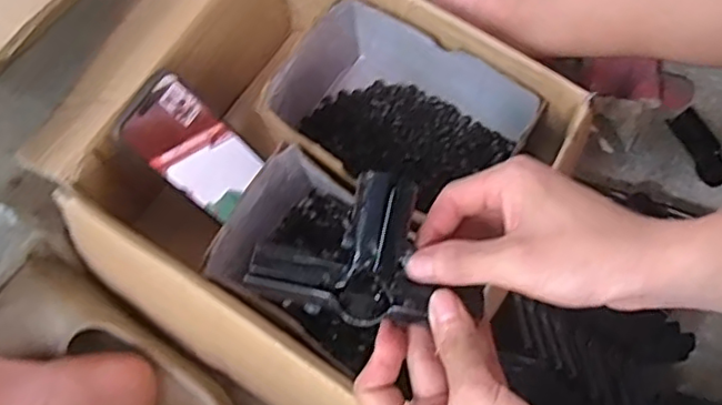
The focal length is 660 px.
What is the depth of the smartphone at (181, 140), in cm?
56.4
